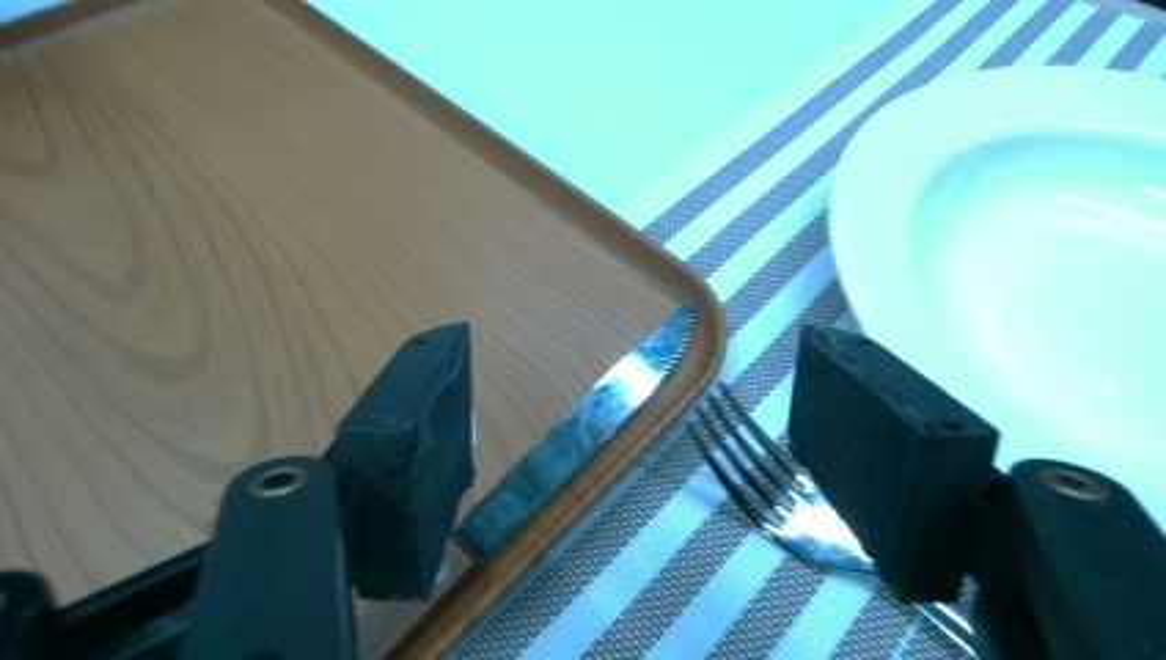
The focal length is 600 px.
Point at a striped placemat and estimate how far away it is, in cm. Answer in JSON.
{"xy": [666, 584], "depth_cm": 16.3}
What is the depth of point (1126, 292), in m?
0.210
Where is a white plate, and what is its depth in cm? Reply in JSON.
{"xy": [996, 202], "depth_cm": 22.8}
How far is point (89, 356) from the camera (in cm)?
20.2
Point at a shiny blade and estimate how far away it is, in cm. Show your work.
Location: (584, 430)
Opposite edges: (466, 548), (695, 319)
Apparent size = √((695 - 466)² + (548 - 319)²) = 324 px
Real size ≈ 10.2 cm
Distance = focal length · real size / apparent size = 600 · 10.2 / 324 = 18.9 cm
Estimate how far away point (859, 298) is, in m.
0.175
